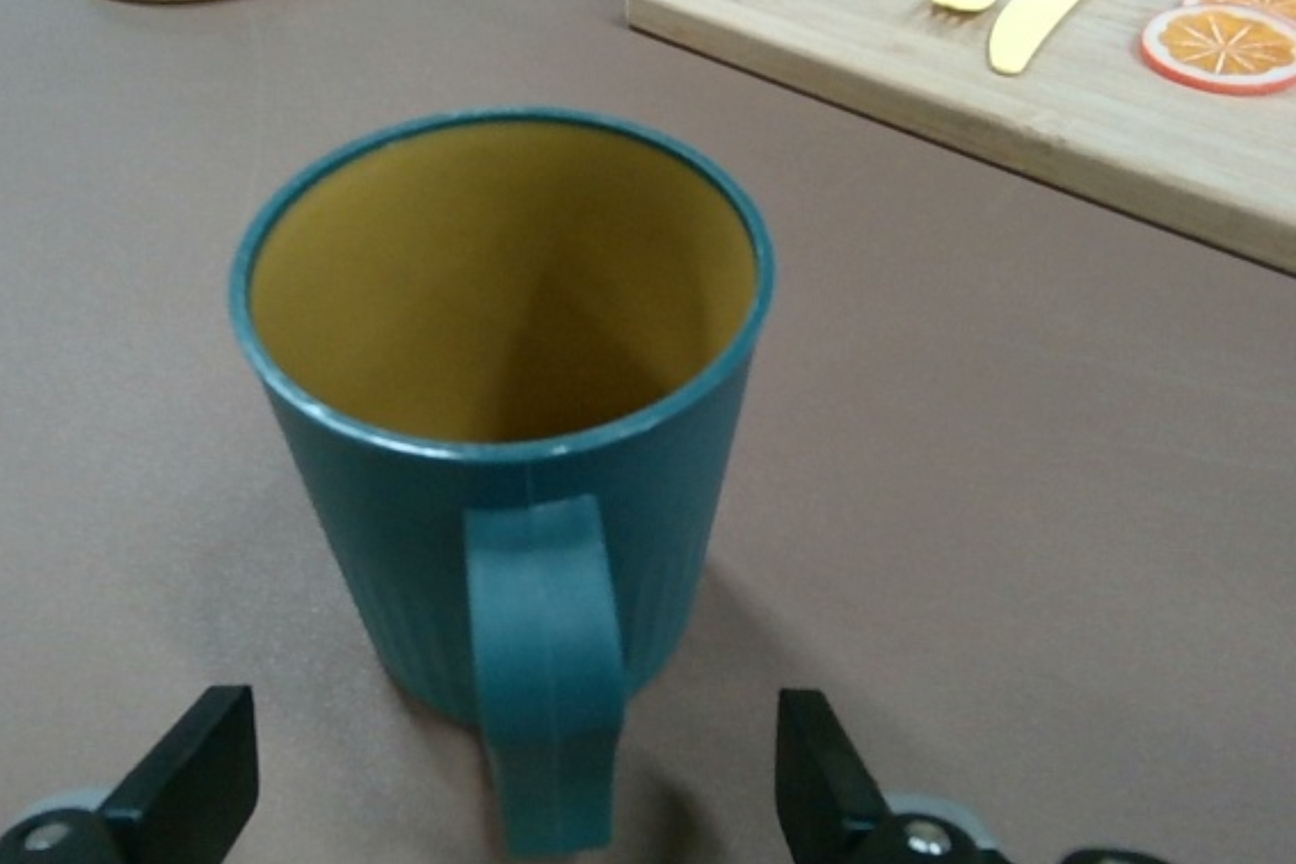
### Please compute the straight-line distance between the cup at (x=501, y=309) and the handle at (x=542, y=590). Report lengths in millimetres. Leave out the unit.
93

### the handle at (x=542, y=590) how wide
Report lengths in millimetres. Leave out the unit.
18

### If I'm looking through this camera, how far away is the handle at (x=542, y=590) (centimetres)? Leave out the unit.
10.8

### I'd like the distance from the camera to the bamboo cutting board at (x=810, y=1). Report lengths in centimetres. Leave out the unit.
38.6

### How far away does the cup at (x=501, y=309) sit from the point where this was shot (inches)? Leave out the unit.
7.5

